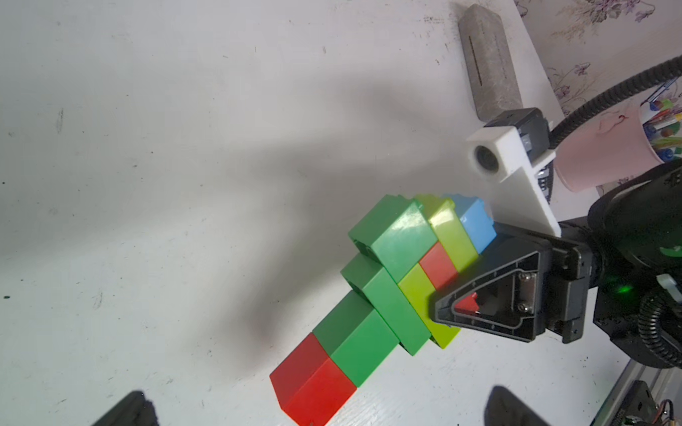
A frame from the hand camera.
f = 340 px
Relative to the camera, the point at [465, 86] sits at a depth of 20 inches.
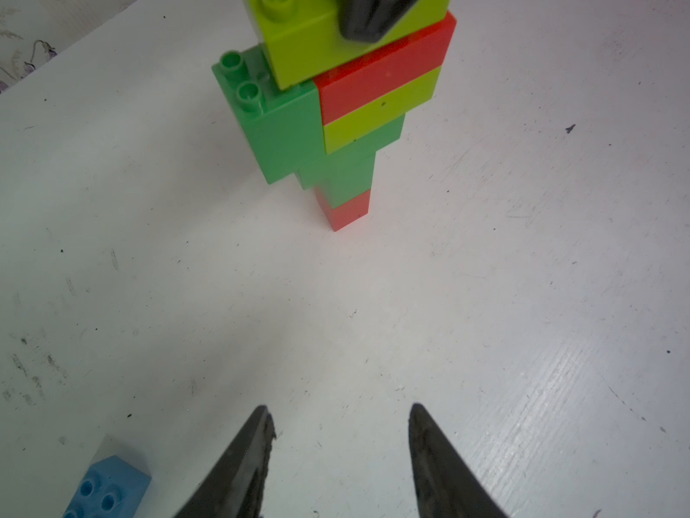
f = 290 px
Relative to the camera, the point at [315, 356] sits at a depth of 8 inches.
